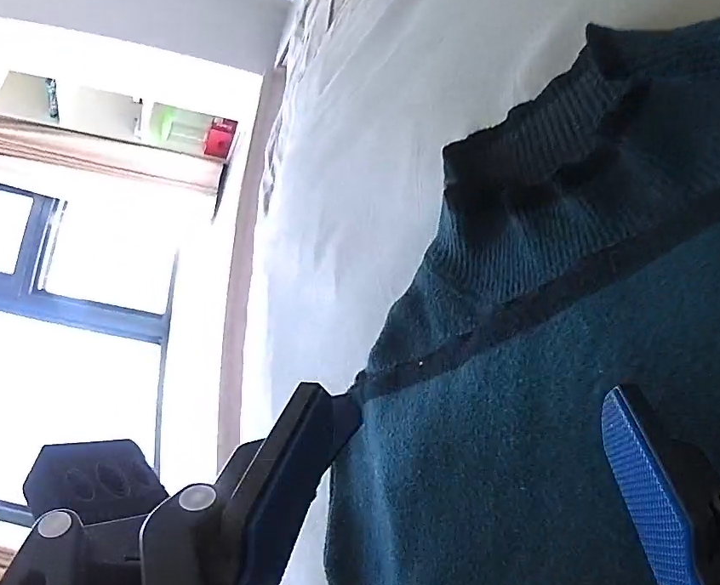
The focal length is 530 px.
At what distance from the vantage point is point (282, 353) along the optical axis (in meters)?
0.60

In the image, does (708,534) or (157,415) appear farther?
(157,415)

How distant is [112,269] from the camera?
2676 mm

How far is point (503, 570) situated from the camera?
0.559 feet

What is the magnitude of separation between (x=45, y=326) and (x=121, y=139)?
104.5 centimetres

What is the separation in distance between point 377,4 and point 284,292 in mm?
339

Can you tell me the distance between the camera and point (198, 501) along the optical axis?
0.08m

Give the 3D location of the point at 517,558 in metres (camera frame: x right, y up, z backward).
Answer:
(0.051, -0.095, -0.167)

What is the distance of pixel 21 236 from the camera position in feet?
8.19

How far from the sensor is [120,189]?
8.450ft

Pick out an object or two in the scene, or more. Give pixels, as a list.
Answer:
- bright window [22,323]

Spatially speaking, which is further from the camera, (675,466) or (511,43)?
(511,43)

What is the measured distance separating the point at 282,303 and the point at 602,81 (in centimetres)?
50.9

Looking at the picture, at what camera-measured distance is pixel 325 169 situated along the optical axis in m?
0.56

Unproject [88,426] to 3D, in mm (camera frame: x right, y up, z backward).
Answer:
(-1437, -688, -2465)

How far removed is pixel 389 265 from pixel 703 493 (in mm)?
298

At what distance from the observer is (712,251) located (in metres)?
0.12

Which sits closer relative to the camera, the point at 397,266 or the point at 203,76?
the point at 397,266
